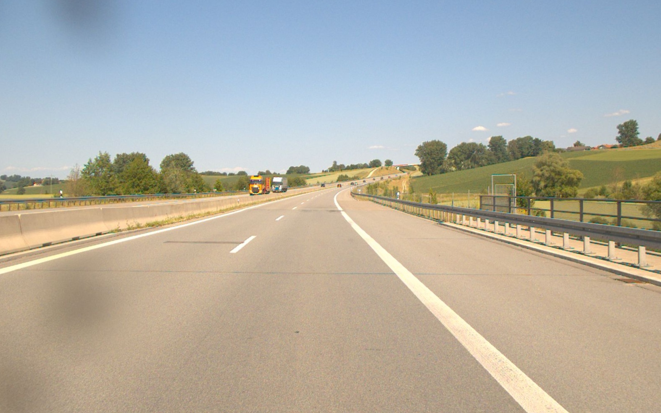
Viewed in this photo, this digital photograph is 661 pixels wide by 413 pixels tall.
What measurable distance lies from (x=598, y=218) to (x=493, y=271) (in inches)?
254

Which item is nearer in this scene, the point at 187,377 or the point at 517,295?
the point at 187,377

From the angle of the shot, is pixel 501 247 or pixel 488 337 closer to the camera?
pixel 488 337

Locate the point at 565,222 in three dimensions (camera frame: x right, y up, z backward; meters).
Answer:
(5.83, -0.37, -16.83)

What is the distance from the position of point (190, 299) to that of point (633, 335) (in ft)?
18.5

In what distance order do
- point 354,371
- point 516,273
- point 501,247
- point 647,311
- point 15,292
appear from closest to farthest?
point 354,371 → point 647,311 → point 15,292 → point 516,273 → point 501,247

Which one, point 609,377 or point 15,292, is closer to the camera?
point 609,377

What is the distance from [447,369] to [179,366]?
7.65 feet

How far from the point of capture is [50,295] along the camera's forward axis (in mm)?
9644

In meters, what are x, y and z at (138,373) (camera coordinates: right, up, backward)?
(-1.59, -1.32, -5.67)

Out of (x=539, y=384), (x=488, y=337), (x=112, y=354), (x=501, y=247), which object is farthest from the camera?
(x=501, y=247)

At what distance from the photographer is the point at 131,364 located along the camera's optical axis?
5919mm

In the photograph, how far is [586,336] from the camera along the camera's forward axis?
24.1ft

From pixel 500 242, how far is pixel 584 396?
598 inches

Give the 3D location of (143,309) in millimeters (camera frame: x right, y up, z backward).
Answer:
(-2371, -1247, -8622)

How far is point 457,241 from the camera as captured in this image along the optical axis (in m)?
20.4

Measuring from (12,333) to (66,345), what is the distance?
2.96 feet

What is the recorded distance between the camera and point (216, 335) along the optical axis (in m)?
7.20

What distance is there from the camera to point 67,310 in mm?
8581

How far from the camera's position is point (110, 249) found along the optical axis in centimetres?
1717

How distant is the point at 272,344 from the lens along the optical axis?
6.83 metres

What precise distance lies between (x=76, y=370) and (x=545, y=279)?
852cm

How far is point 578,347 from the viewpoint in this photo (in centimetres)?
679
